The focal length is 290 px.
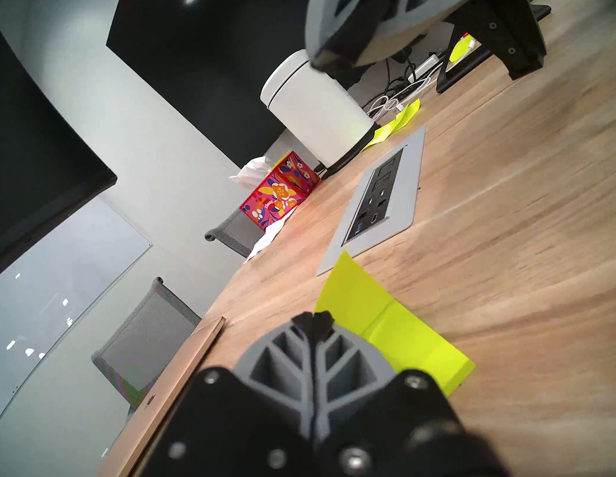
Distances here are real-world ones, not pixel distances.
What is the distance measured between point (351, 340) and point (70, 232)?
2.620 metres

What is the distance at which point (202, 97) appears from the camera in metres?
1.192

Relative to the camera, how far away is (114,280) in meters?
2.038

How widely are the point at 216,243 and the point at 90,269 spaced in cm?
102.0

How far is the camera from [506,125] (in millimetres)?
212

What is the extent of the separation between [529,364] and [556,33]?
0.394 metres

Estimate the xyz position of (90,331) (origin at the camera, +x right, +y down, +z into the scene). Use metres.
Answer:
(-1.532, 0.646, 1.807)

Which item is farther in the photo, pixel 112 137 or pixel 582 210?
pixel 112 137

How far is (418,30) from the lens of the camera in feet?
0.240

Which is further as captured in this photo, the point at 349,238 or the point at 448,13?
the point at 349,238

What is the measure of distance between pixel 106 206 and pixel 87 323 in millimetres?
954

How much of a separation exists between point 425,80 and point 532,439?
78.0 centimetres

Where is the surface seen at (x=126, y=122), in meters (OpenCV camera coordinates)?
(-1.506, -0.968, 2.208)

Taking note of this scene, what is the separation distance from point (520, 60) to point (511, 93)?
0.175 meters

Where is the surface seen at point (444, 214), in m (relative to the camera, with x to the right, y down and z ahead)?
(0.096, -0.017, 0.196)

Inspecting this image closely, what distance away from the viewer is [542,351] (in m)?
0.083

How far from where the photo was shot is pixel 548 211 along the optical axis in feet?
0.399

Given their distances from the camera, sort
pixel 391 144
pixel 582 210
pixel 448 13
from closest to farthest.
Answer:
1. pixel 448 13
2. pixel 582 210
3. pixel 391 144

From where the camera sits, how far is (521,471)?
61 millimetres

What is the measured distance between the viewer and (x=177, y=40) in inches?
41.77

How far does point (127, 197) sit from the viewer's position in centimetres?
222.8

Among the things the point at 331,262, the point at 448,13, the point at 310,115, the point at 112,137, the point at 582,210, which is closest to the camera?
the point at 448,13

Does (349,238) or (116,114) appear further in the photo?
(116,114)
